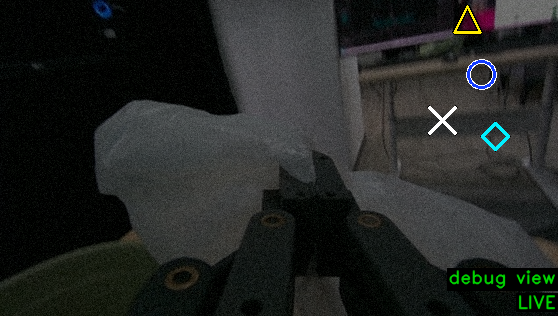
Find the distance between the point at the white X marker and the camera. 1.63m.
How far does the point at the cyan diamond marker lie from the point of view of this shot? 2.04m.
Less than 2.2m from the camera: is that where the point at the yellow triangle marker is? Yes.
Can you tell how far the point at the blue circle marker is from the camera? 3.67m.
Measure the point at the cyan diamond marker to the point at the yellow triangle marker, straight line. 1.02m.
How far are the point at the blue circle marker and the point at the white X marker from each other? 2.78m.
